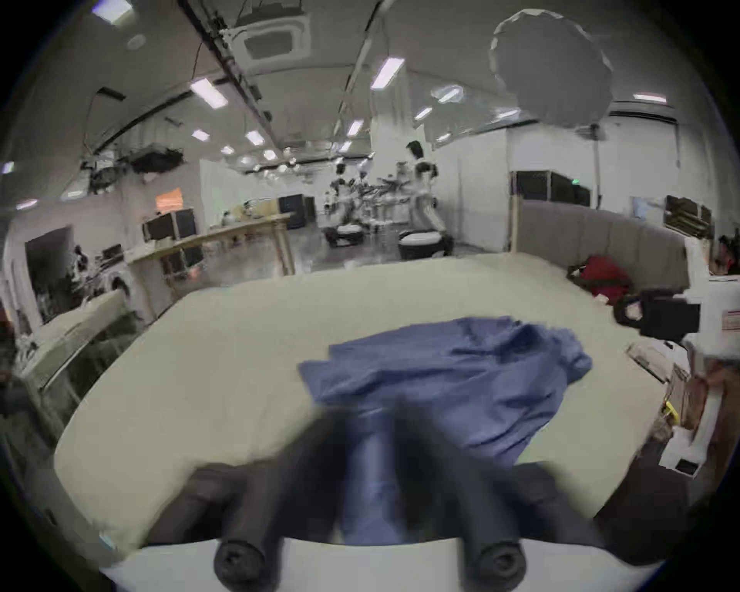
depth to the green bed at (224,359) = 0.465m.
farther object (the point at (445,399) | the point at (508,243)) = The point at (508,243).
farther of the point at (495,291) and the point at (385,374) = The point at (495,291).
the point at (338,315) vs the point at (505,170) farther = The point at (505,170).
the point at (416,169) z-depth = 2.235m.
